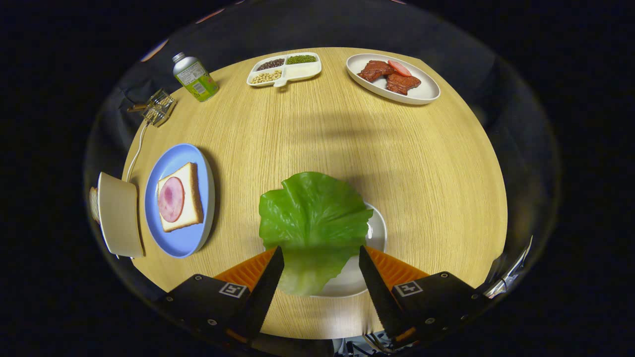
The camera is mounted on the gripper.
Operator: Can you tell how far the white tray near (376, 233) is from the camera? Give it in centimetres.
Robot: 17.2
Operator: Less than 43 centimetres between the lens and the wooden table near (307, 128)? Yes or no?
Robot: yes
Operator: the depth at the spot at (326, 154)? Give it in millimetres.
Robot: 205
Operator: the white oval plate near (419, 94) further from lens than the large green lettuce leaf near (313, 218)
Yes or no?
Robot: yes
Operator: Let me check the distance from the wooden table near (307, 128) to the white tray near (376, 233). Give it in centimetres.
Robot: 18.2
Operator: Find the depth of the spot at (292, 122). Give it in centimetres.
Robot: 22.2
